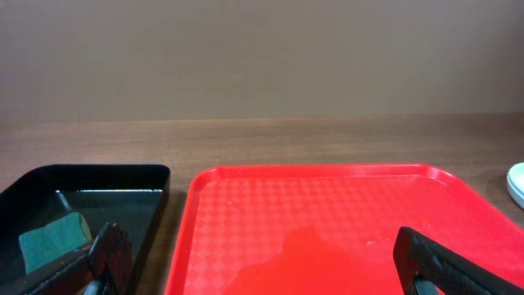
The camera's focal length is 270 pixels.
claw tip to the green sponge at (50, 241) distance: 27.3 cm
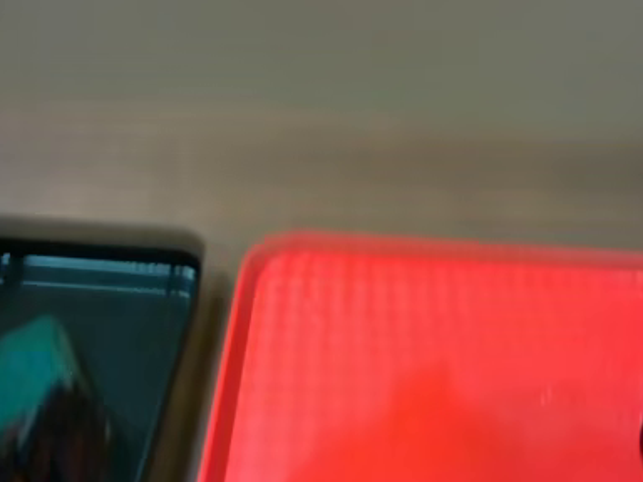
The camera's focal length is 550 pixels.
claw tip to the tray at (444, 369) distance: 31.3 cm
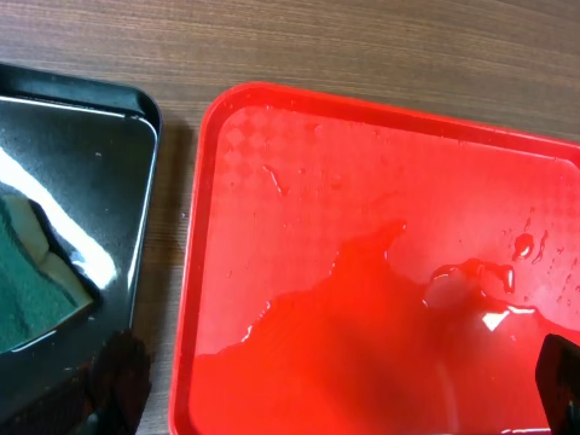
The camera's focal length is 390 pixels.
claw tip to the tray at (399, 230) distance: 26.0 cm
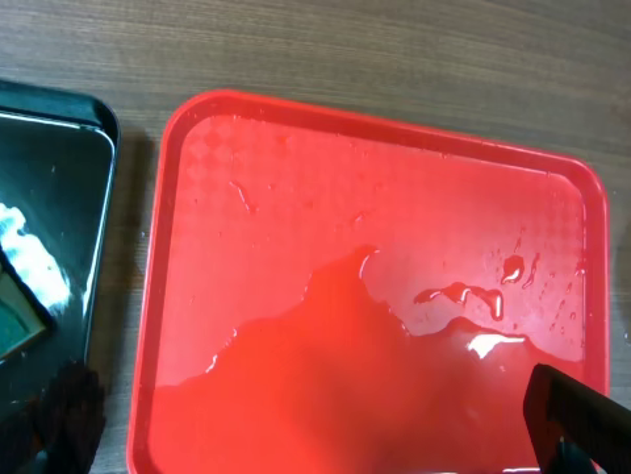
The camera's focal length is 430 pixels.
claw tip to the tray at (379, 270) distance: 25.9 cm
